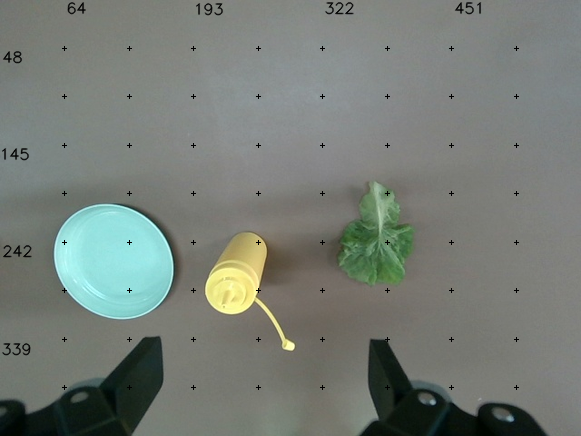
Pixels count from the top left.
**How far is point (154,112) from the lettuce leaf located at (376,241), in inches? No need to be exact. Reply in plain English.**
Somewhere around 16in.

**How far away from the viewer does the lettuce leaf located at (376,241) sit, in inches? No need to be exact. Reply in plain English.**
The camera is 22in from the lettuce leaf located at (376,241).

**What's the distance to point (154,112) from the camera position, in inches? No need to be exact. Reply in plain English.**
Its depth is about 21in.

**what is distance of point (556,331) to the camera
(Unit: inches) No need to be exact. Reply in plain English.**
About 23in from the camera.

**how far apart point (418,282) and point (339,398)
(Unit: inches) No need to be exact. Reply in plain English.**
They're about 10in apart.

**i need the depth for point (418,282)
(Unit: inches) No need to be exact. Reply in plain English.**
23in or so.

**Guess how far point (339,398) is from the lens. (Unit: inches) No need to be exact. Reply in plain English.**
I'd say 25in.

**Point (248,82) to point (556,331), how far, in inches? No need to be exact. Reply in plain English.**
Roughly 26in in a straight line.

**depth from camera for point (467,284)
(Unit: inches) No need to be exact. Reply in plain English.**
The depth is 23in.

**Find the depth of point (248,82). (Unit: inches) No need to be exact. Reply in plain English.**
I'd say 21in.

